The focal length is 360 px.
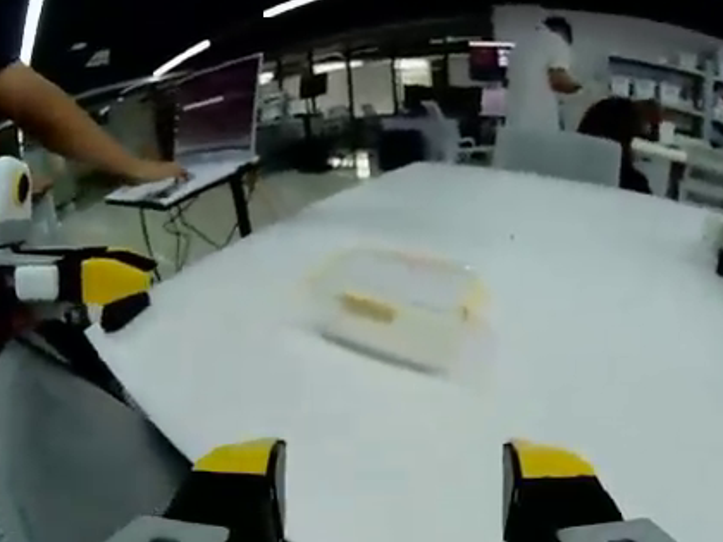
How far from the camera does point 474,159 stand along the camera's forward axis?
2.314 m

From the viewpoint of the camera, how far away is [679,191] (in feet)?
6.776

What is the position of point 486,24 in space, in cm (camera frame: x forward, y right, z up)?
(459.5, 189.1, 395.7)

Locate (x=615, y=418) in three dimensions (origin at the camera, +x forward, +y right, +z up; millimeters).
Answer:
(251, 228, -133)

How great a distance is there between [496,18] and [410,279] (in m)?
6.108

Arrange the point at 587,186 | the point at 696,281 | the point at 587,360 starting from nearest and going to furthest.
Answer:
the point at 587,360 < the point at 696,281 < the point at 587,186

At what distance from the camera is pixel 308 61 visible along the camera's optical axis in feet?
17.186

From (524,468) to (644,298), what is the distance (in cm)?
48.4

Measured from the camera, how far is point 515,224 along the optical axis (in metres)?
0.681

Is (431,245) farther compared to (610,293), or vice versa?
(431,245)

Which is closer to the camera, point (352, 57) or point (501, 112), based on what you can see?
point (501, 112)

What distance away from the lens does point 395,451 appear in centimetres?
26.8

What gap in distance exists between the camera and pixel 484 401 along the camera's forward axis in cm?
30.3

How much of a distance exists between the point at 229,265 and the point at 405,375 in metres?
0.413

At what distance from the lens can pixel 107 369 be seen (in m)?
0.389

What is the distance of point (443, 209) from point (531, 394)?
55.7 centimetres

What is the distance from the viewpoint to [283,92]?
17.570ft
